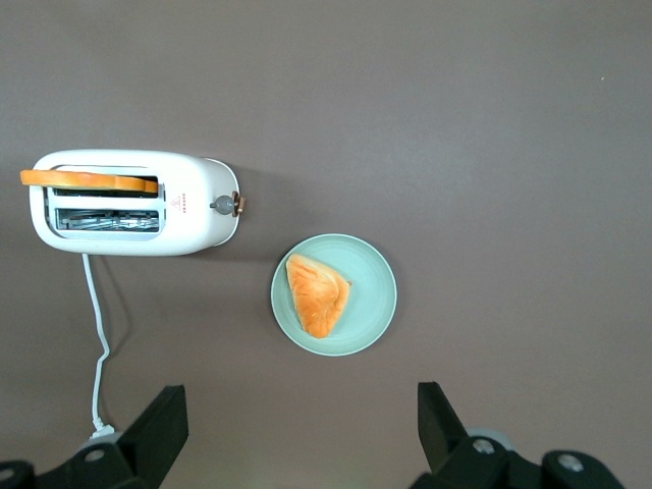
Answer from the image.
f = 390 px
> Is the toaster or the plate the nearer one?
toaster
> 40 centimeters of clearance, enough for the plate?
Yes.
